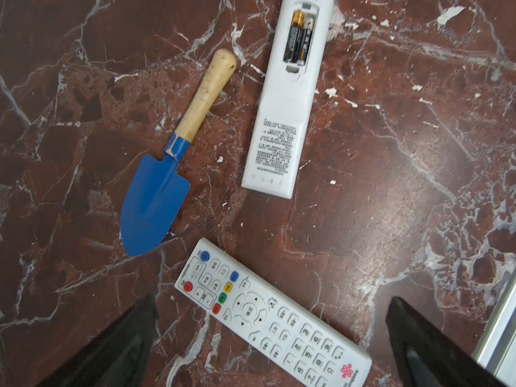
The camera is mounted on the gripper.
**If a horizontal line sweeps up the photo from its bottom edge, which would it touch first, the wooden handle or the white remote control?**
The white remote control.

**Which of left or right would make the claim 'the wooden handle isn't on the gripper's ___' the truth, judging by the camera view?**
Right.

